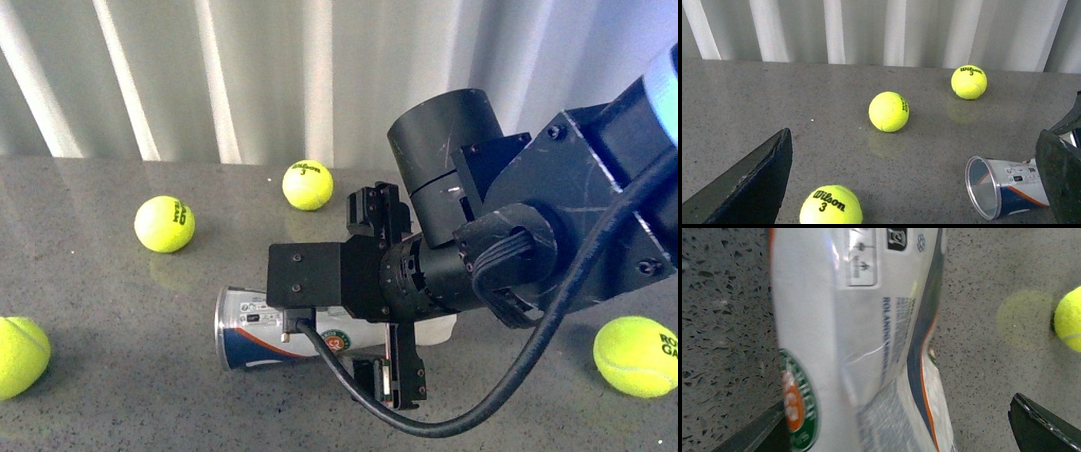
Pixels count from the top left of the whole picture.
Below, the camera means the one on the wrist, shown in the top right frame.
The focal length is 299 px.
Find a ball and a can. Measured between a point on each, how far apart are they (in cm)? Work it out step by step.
Ball: at (831, 217), depth: about 30.6 cm
Can: at (1004, 187), depth: about 32.5 cm
Difference in the image plane: about 18.8 cm
Depth difference = 32.5 - 30.6 = 1.9 cm
Straight-line distance = sqrt(difference in the image plane^2 + depth difference^2) = sqrt(18.8^2 + 1.9^2) = 18.9 cm
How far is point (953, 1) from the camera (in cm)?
64.1
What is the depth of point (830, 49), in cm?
68.6
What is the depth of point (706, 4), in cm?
60.7
